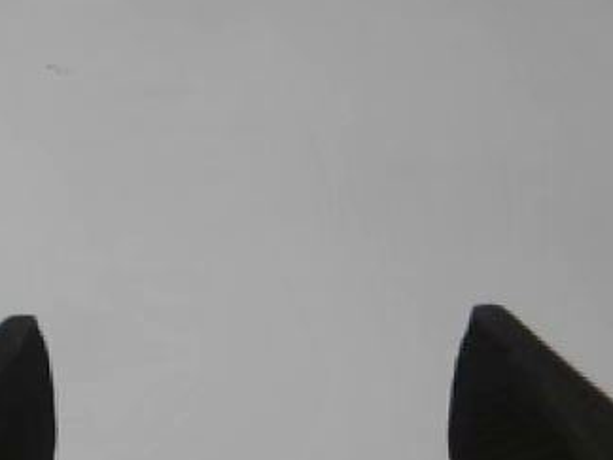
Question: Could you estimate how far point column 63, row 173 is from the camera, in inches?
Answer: 16.7 in

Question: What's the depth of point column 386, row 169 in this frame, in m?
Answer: 0.441 m

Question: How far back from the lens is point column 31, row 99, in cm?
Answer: 45.0 cm

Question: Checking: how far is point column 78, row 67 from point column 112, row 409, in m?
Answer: 0.190 m

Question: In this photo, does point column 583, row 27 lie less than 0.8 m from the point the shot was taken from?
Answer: Yes

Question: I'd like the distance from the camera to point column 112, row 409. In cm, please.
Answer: 35.8 cm

